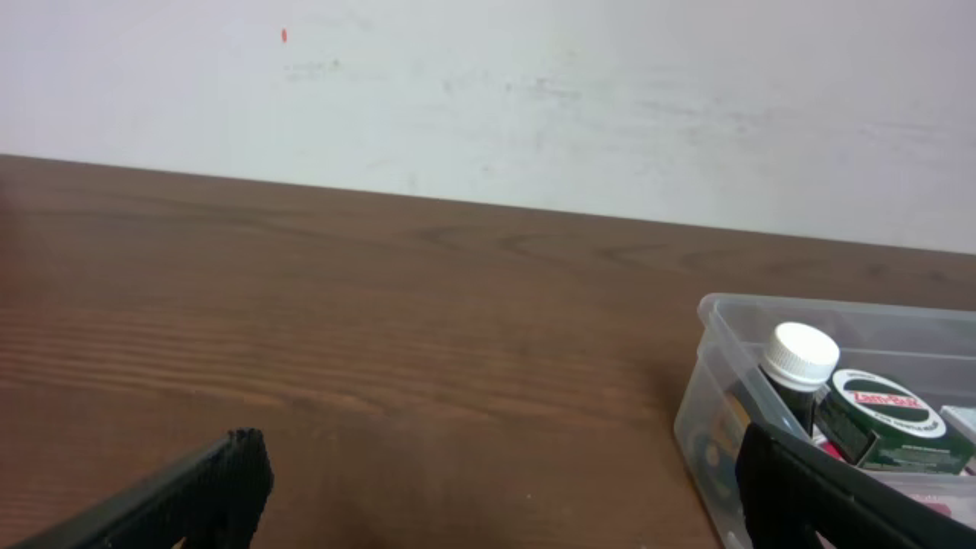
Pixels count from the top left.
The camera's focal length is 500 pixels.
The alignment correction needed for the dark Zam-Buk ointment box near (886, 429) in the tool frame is 20.8 cm right and 11.3 cm down.
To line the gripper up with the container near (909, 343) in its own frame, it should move 27.2 cm right and 10.7 cm down.
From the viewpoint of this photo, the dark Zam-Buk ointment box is 25.7 cm away.
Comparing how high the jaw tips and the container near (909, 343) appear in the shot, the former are lower.
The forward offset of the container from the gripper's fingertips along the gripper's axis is 19.6 cm.
